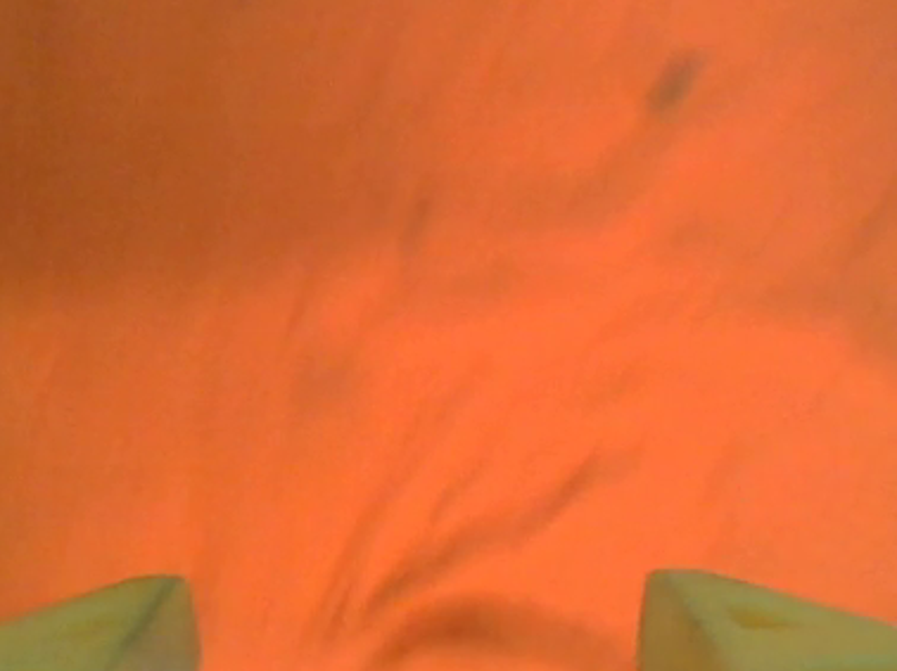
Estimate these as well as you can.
left/right shift for the orange cloth at (423,174) ... right by 4 mm
the orange cloth at (423,174) forward distance from tips along the approach axis ... 189 mm
